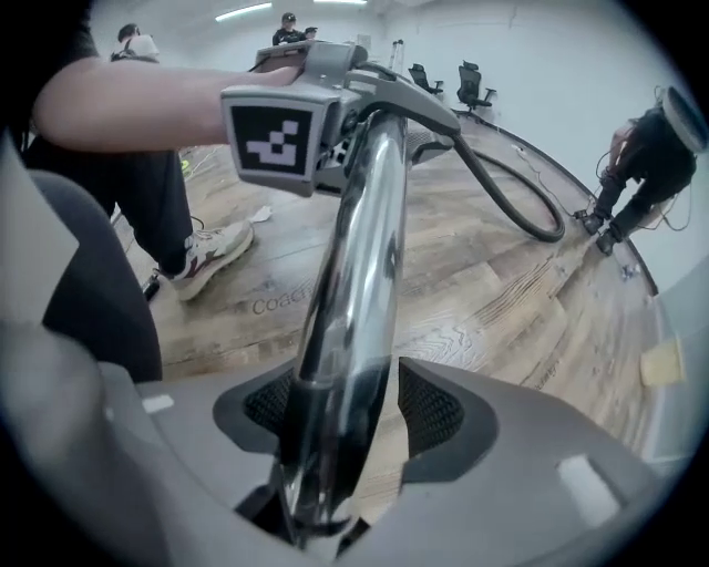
**Question:** Who's closer to the camera, the spot at column 263, row 309 or the spot at column 449, row 253?
**Answer:** the spot at column 263, row 309

**Question:** Who's closer to the camera, the spot at column 331, row 200 or the spot at column 211, row 287?
**Answer:** the spot at column 211, row 287

**Question:** The spot at column 277, row 264 is how far from the camera? Round it.
**Answer:** approx. 38 cm

